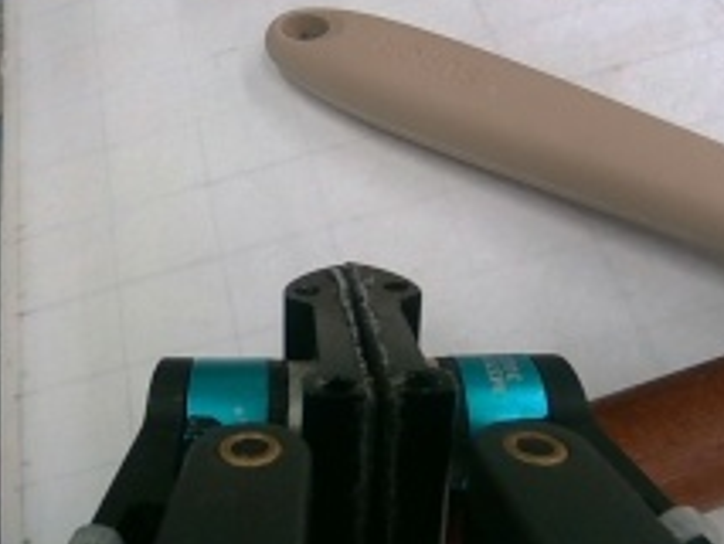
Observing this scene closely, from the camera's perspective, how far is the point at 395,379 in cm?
7.9

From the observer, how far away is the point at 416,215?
0.511 feet

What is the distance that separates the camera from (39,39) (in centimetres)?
20.1

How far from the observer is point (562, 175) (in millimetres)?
143

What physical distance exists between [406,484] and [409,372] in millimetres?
12

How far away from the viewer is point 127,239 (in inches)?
6.35

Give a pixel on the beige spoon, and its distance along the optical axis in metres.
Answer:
(582, 151), 0.139 metres

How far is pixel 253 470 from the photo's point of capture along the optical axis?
0.217 feet

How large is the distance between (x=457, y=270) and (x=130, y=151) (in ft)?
0.275

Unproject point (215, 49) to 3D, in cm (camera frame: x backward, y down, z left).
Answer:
(-18.9, -5.7, 3.8)

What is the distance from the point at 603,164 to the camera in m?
0.138

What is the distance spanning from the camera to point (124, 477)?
74 millimetres

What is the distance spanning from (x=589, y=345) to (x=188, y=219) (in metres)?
0.086

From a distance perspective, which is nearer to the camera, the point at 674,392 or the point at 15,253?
the point at 674,392

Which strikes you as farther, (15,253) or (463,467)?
(15,253)

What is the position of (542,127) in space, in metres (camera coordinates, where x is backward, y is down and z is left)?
(-0.142, -0.026, -0.033)

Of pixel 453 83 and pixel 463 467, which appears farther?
pixel 453 83

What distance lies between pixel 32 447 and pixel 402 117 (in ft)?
0.330
